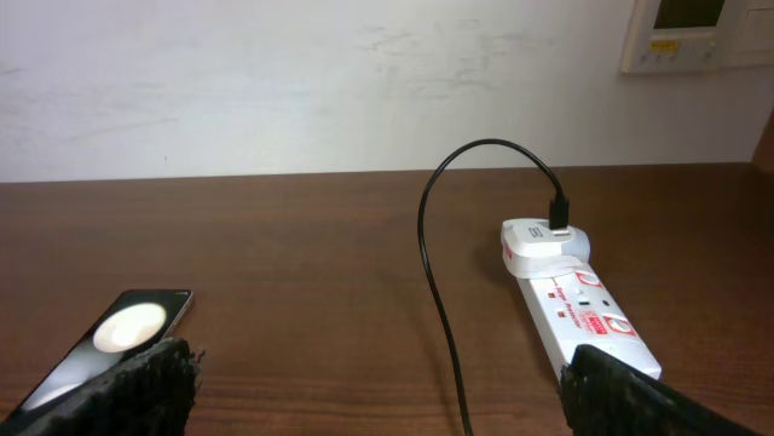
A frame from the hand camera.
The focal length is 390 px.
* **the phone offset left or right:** 0.217 m left
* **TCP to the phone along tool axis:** 0.209 m
